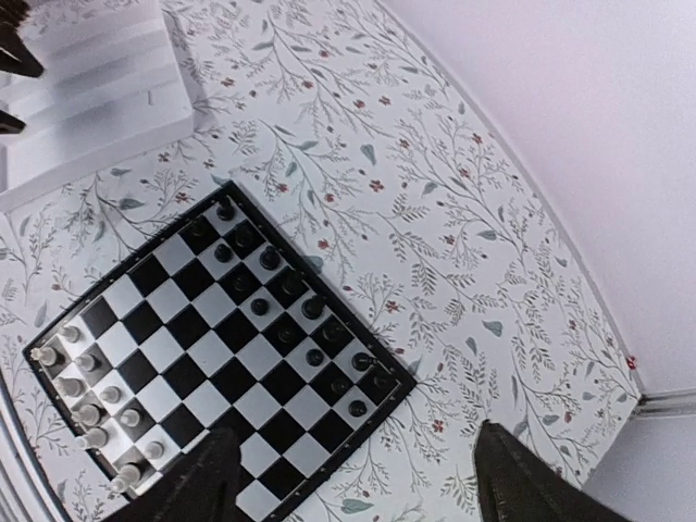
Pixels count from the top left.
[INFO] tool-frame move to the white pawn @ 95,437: 22.7 cm left, then 16.3 cm down, then 9.7 cm forward.
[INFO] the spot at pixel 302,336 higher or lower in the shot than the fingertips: Higher.
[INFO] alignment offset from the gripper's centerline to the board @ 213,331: 12.2 cm left, then 10.6 cm down.
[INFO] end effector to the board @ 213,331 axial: 19.5 cm.
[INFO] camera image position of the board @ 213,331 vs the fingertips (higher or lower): Higher.
